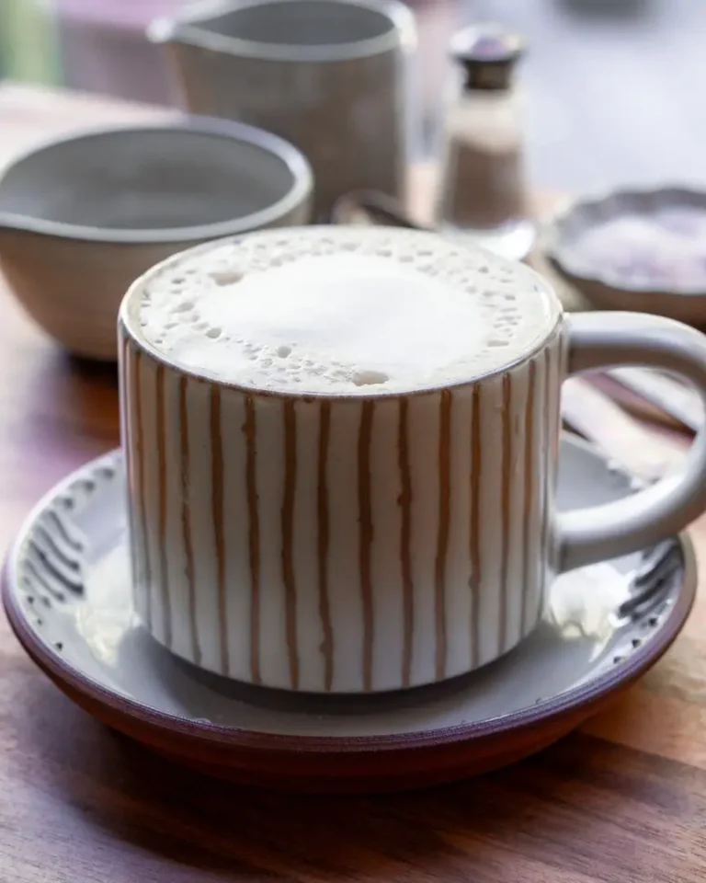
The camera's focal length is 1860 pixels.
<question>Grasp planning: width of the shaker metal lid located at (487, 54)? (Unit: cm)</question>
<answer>2.3cm</answer>
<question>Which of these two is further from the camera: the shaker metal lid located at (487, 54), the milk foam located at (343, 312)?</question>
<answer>the shaker metal lid</answer>
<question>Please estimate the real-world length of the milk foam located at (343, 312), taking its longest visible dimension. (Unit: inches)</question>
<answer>3.5in</answer>
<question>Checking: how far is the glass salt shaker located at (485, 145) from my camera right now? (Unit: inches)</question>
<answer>24.9in</answer>
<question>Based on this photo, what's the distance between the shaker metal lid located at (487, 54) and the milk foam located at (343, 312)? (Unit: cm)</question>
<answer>24.6cm</answer>
